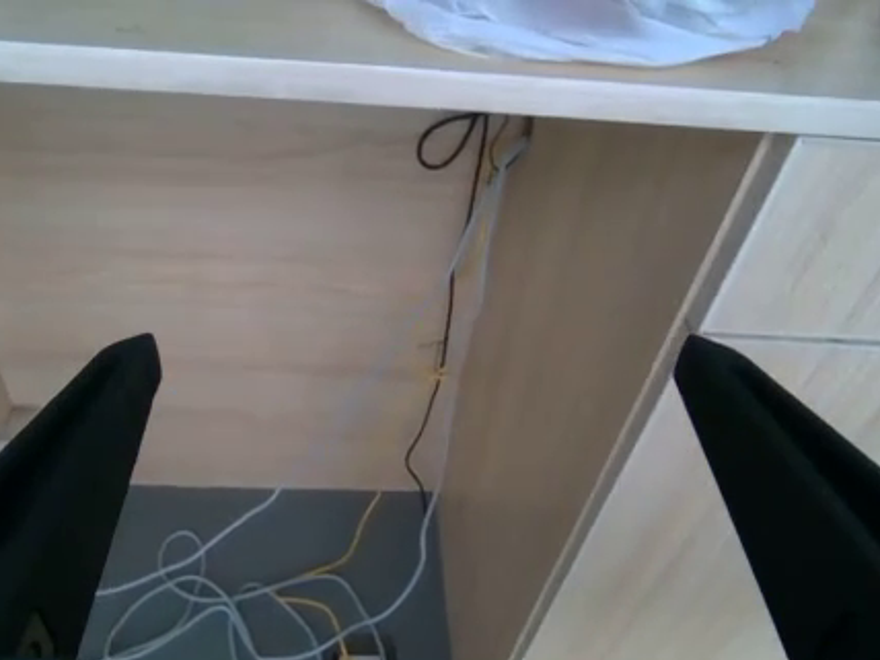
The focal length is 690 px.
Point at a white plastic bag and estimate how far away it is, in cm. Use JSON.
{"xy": [617, 31], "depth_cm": 31.7}
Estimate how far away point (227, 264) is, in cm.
96.4
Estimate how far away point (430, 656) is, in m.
1.107
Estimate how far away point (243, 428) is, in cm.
119.6
